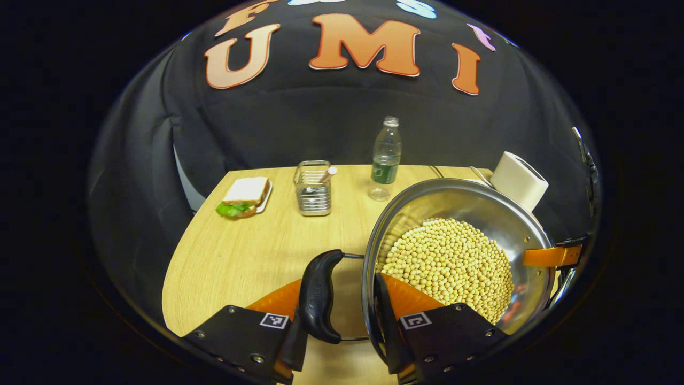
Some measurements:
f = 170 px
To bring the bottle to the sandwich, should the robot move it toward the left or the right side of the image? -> Left
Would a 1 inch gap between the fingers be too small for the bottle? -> Yes
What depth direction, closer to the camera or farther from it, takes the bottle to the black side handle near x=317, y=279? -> Closer
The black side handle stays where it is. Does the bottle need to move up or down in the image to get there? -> Down
